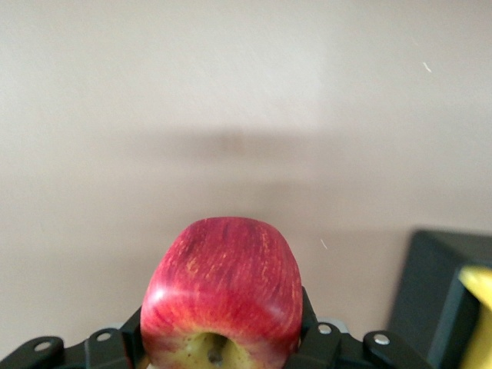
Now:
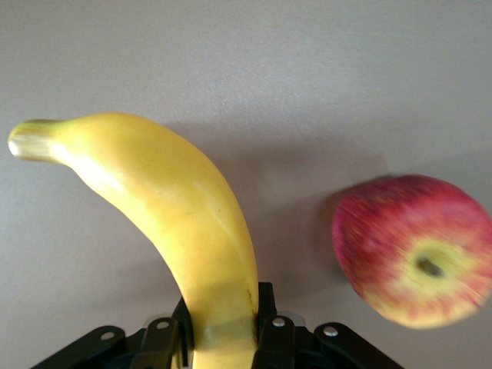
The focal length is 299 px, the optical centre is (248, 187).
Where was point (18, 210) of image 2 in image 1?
[21, 90]
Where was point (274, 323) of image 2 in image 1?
on the gripper
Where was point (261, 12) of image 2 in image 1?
[193, 26]
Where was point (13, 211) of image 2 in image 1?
[17, 89]
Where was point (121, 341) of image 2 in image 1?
on the gripper
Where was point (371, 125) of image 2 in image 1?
[236, 108]
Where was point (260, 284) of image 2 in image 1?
on the gripper
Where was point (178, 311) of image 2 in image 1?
on the gripper
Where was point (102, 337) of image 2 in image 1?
on the gripper
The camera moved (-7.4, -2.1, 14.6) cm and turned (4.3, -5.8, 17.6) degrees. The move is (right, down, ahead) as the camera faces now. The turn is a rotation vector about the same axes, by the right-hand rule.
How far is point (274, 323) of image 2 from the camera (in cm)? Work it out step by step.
In image 1: it moves with the camera, so can't triangulate
Estimated depth ≈ 11.6 cm
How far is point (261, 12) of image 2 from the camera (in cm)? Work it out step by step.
In image 1: (193, 26)
Lens distortion: small
With the camera's turn undone = (193, 26) rotated by (-4.3, 5.8, -17.6) degrees = (185, 75)
Parallax in x = 185 - 261 = -76 px
Pixels from centre = 185 - 248 = -63 px
Depth = (focal length * move right - pixels from centre * move ahead) / parallax = (299 * (-7.4) - (-63) * 14.6) / (-76) = (-2212.6 - (-919.8)) / (-76) = -1292.8 / (-76) = 17.0 cm
